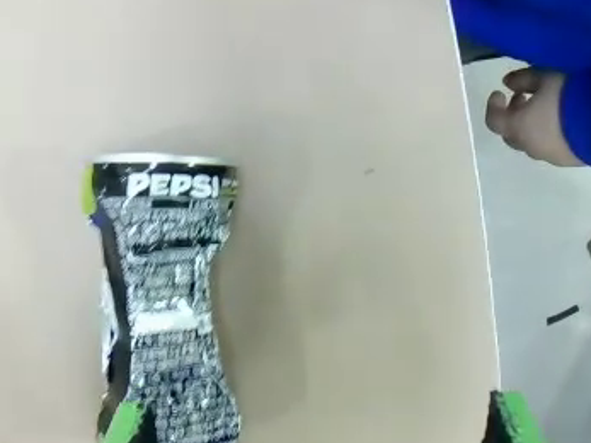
Query: Roughly how far is pixel (x=535, y=234) from pixel (x=578, y=92) in the actual scene (centimeters)?
Result: 90.9 cm
Query: Compute the depth of pixel (x=578, y=92) in camera coordinates. (Unit: centimeters)
Result: 38.3 cm
Query: For my depth test, please say which of pixel (x=583, y=142) and pixel (x=501, y=174) is the farther object.
Result: pixel (x=501, y=174)
Query: how much further back is pixel (x=535, y=234) compared to pixel (x=24, y=46)
(Unit: centimeters)
Result: 102.1 cm
Query: Tell me which of pixel (x=409, y=60) and pixel (x=205, y=433) is more distant from the lens.
Result: pixel (x=409, y=60)
Query: Estimate how far pixel (x=501, y=174) lies from pixel (x=205, y=433) in the physical scene. (Unit: centimeters)
Result: 111.7 cm
